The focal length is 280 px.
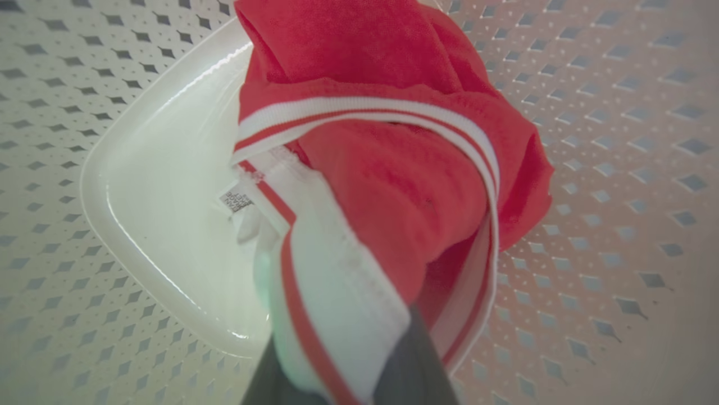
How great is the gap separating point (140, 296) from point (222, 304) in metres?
0.055

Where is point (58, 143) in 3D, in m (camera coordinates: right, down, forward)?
(-0.161, -0.029, 0.144)

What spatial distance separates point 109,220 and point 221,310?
0.097 m

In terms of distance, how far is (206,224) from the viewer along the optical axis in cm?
20.4

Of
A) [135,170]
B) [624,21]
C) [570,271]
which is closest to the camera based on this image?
[624,21]

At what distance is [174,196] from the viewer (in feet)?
0.651

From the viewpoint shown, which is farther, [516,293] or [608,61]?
[516,293]

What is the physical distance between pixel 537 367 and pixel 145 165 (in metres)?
0.252

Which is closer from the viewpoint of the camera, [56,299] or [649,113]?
[649,113]

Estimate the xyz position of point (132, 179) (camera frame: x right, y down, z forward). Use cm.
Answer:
(-15.2, -1.1, 18.7)

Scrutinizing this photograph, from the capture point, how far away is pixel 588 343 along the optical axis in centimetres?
10.9

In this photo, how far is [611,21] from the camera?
99 millimetres

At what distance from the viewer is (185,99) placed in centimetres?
17.8

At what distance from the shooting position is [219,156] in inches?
7.55

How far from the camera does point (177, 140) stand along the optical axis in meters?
0.188

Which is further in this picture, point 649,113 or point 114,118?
point 114,118

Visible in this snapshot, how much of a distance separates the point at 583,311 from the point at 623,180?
0.203 ft

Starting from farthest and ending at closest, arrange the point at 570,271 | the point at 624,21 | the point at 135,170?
the point at 135,170 → the point at 570,271 → the point at 624,21

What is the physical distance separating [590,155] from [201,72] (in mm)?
224

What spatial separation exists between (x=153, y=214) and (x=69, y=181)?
0.165 ft

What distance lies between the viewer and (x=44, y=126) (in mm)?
133

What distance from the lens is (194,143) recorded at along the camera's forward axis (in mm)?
189

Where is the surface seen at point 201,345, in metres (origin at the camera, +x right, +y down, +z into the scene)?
(-0.105, 0.101, 0.187)
